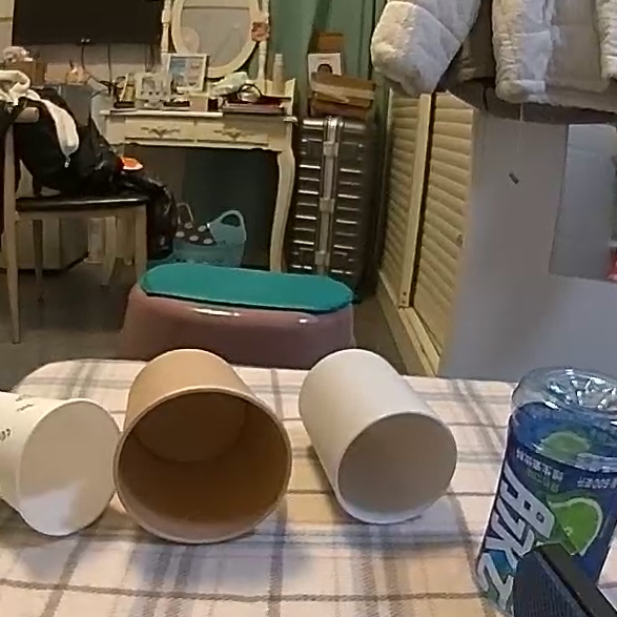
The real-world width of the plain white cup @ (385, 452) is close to 6.6 cm.
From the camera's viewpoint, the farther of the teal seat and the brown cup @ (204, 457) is the teal seat.
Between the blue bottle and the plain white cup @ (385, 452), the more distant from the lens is the plain white cup.
